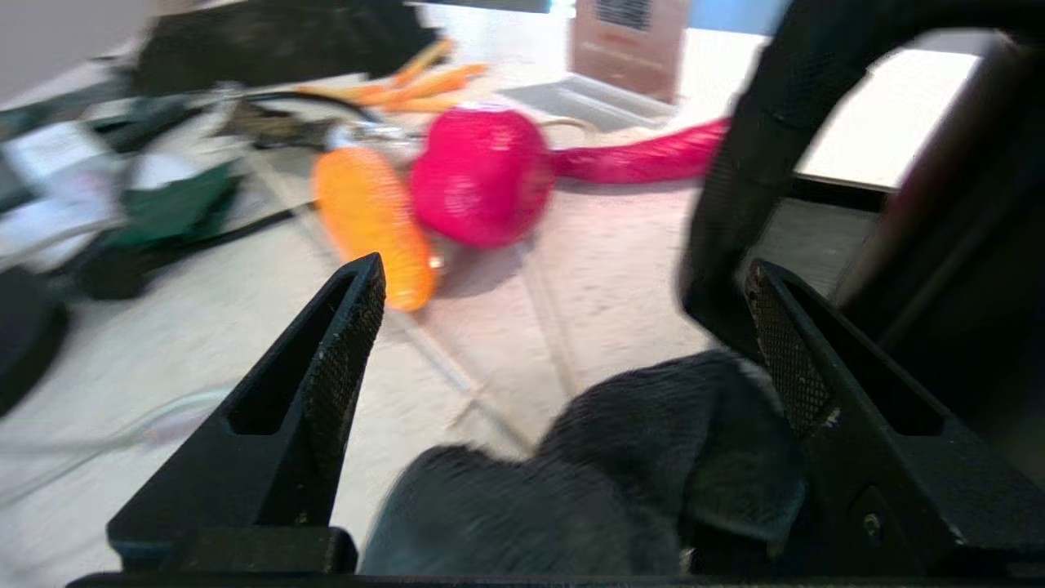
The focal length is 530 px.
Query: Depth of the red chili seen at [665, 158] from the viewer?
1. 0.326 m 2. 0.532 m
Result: 1.
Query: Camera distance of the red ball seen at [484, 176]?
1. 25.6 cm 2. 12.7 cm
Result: 1.
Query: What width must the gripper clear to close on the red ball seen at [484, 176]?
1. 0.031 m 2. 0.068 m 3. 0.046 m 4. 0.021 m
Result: 2.
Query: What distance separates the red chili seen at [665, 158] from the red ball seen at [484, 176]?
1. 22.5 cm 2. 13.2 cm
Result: 2.
